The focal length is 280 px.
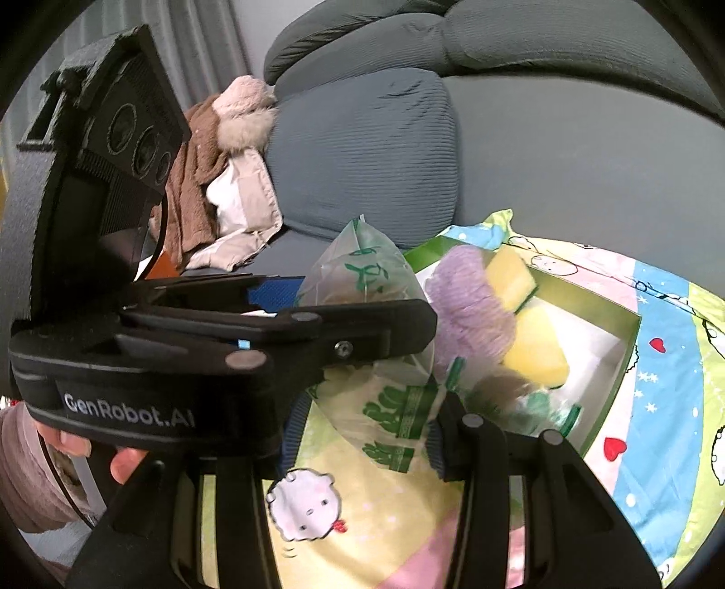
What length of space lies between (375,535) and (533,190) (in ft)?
1.763

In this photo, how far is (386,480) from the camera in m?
0.186

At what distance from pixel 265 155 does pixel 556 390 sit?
74.4cm

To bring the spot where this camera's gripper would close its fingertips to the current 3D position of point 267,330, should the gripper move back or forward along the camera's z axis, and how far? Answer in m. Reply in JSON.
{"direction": "back", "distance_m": 0.069}

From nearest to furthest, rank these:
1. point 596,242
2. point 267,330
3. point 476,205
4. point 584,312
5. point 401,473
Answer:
point 267,330 < point 401,473 < point 584,312 < point 596,242 < point 476,205

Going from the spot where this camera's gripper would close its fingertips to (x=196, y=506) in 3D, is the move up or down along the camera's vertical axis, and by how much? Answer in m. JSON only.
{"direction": "down", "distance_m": 0.021}

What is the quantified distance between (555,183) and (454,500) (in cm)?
48.7

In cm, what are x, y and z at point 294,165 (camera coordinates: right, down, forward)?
(-14.9, -28.1, 54.1)

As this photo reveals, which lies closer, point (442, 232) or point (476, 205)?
point (442, 232)

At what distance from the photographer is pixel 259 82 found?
540 mm

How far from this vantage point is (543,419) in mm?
142

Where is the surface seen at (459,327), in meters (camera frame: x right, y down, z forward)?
(0.073, 0.024, 0.203)

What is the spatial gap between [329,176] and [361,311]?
0.468m

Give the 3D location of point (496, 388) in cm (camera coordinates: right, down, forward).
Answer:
(9.1, 6.4, 16.9)

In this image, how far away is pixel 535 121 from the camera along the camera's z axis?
13.63 inches

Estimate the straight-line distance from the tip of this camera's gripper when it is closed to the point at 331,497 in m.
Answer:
0.139

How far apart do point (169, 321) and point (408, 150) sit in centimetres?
41.9

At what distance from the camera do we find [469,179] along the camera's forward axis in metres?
0.491

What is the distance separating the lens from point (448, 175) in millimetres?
424

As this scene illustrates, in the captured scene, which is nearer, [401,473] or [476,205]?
[401,473]

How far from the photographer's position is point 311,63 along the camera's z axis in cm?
58.4

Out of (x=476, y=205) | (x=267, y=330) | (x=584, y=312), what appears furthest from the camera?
(x=476, y=205)

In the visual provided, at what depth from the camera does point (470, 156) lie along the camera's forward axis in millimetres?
468

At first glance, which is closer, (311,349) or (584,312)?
(311,349)

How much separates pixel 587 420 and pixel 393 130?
17.66 inches

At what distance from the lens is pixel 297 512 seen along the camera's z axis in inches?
6.75

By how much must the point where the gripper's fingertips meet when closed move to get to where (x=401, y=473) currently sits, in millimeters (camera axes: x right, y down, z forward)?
(29, 105, 59)
